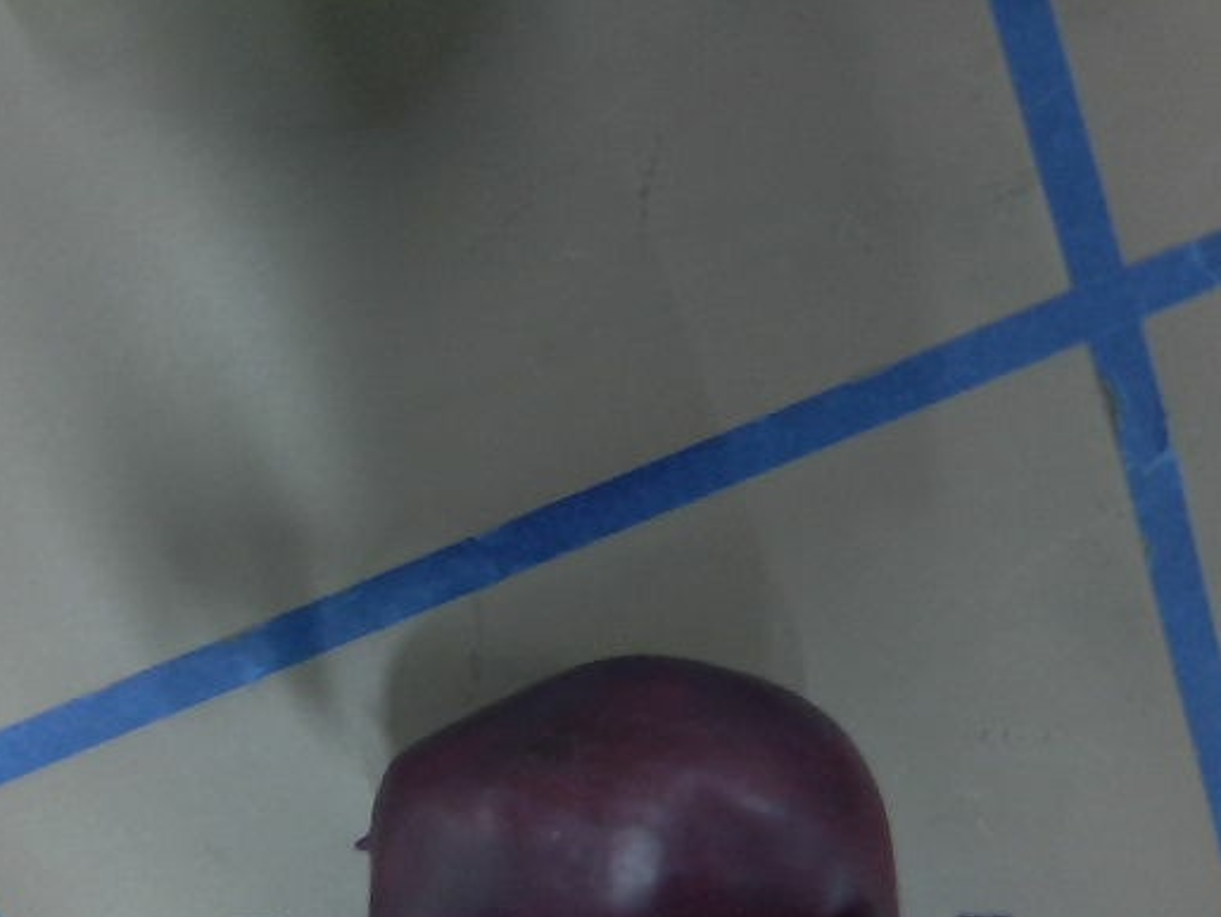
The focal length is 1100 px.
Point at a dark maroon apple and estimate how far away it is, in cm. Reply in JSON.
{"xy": [637, 889], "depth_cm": 15.2}
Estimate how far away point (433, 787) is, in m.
0.166
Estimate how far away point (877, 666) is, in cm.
21.1
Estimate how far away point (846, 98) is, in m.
0.185
